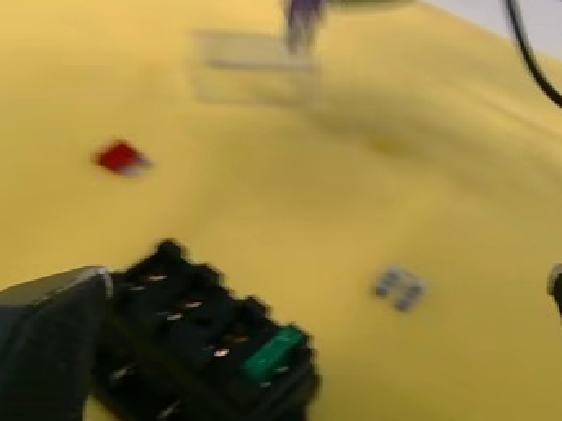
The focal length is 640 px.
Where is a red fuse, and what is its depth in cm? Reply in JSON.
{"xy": [121, 159], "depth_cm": 27.6}
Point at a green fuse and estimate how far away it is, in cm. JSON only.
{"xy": [272, 354], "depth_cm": 17.2}
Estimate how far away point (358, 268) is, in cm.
25.5
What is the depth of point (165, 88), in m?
0.33
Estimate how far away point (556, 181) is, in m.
0.34
